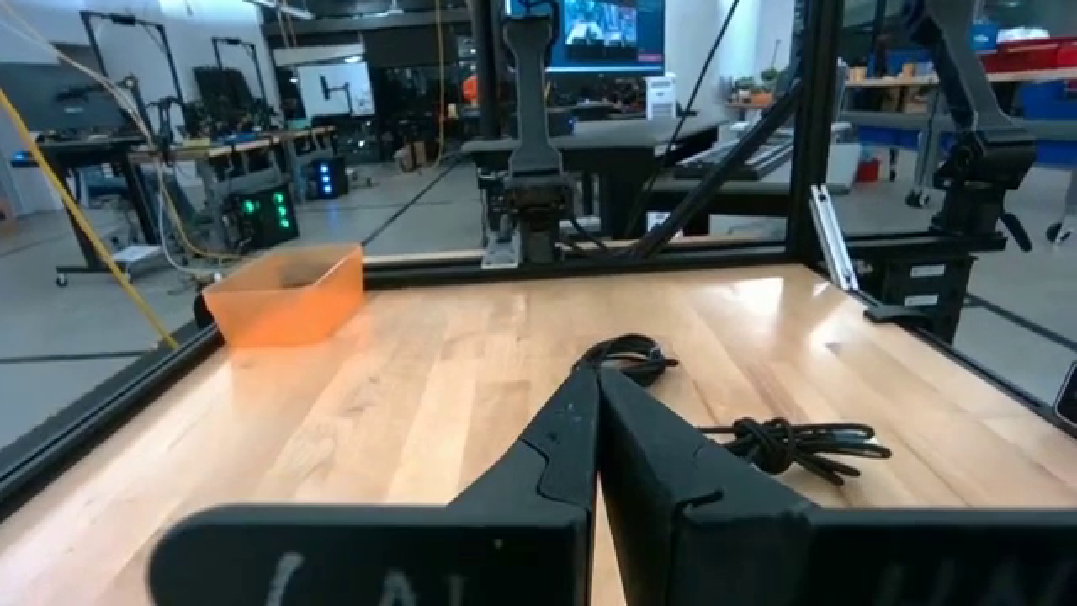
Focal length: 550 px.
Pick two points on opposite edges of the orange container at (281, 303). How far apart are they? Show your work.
True span: about 17.9 cm
Edge pixels: (208, 304), (362, 291)
Span in pixels = sqrt((362 - 208)^2 + (304 - 291)^2) = 155 px
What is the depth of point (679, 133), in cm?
114.6
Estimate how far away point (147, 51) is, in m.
4.484
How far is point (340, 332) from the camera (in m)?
0.621
